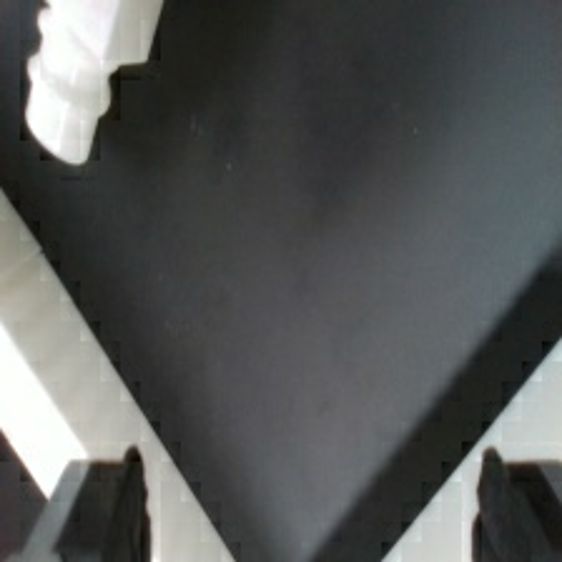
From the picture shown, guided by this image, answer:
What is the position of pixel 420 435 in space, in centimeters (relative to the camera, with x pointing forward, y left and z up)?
(15.6, -5.3, -3.5)

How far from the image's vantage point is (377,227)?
14.4 cm

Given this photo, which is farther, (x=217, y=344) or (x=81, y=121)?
(x=217, y=344)

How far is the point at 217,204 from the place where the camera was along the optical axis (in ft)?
0.48

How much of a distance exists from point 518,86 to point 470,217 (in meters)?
0.03

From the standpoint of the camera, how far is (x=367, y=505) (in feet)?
0.54

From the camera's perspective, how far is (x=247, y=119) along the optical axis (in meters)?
0.14

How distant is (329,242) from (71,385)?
0.10 m

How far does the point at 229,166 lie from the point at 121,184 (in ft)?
0.14

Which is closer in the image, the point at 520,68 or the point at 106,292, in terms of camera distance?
the point at 520,68

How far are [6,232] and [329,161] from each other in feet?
0.40

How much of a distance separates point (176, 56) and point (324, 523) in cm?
11.9

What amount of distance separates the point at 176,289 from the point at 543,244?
0.13 meters

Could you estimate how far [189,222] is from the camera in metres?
0.15

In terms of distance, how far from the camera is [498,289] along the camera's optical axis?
14.4 cm

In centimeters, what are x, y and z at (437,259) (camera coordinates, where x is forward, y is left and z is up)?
(14.4, -5.5, 0.3)

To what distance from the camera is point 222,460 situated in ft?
0.54

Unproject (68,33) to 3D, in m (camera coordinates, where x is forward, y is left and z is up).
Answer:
(0.117, 0.064, 0.040)

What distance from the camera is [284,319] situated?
0.15 m

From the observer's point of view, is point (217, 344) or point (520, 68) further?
point (217, 344)

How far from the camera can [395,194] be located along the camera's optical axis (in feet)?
0.46
